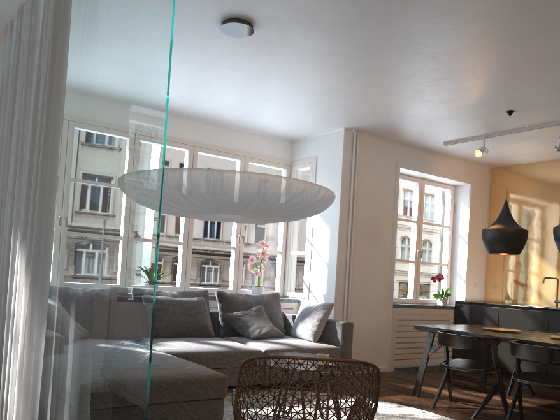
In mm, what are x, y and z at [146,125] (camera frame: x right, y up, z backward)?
(-503, 316, -2151)

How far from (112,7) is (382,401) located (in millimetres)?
3884

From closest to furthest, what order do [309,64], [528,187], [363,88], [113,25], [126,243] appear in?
[126,243] → [113,25] → [309,64] → [363,88] → [528,187]

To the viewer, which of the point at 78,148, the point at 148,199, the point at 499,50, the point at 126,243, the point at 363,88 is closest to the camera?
the point at 148,199

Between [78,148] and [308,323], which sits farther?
[308,323]

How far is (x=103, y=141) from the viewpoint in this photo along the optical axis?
2541 mm

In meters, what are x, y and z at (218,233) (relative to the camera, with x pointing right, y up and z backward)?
(-6.08, -2.33, -55.27)

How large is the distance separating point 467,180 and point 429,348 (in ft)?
10.6

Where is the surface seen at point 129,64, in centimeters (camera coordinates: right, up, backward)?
(-62, 60, -237)

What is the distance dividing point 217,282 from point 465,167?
157ft

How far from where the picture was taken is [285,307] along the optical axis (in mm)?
6637

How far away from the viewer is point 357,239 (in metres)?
6.52

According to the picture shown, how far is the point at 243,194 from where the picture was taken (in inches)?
128

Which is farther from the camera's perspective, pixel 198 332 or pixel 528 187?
pixel 528 187

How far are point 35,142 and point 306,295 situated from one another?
159 inches

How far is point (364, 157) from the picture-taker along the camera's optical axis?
21.8ft

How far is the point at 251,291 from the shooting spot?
673 centimetres

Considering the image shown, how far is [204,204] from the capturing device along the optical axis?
340 cm

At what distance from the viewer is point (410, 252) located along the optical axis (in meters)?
29.3

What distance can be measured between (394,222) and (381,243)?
0.34 meters

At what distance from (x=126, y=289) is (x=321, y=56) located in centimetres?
292

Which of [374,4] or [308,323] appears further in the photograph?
[308,323]

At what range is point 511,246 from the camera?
526 cm
